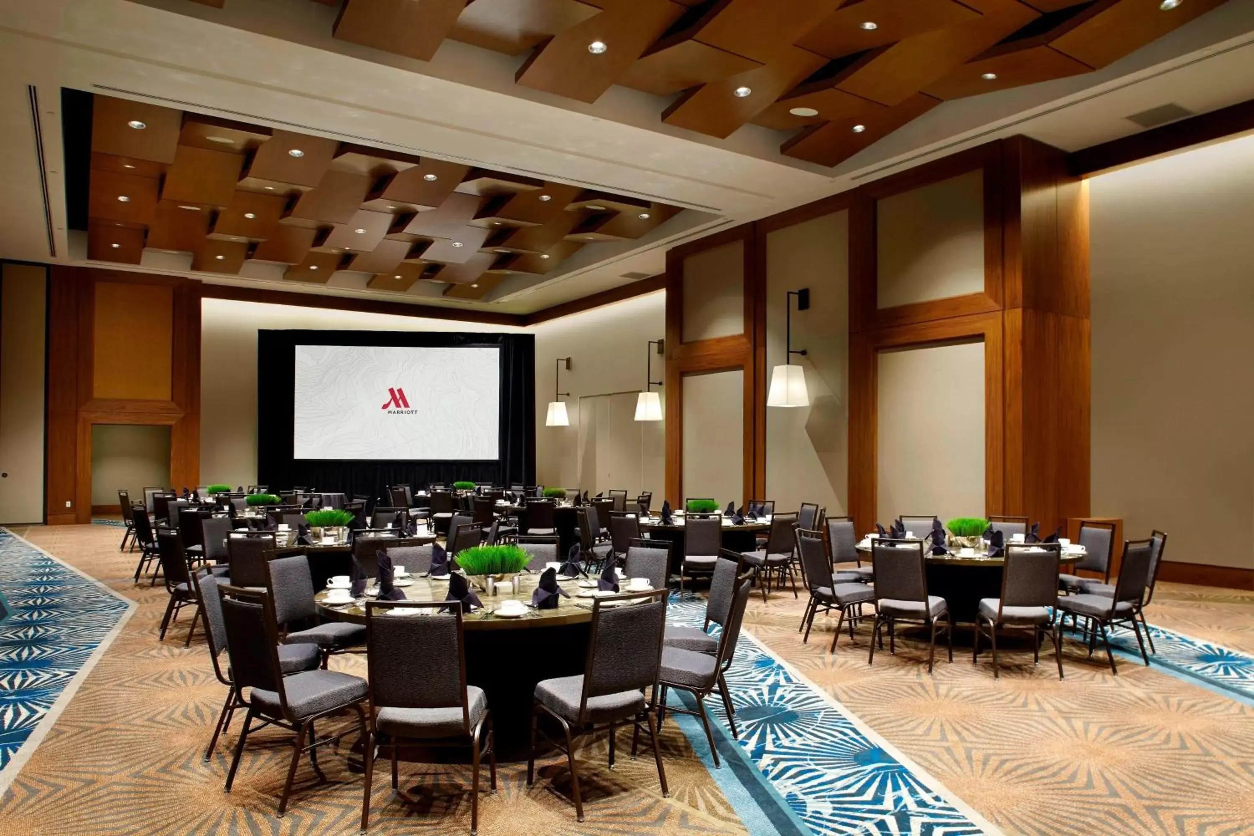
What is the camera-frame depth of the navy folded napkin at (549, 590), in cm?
382.6
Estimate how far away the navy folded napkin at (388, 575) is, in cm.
398.8
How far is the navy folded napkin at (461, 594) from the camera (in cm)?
364.5
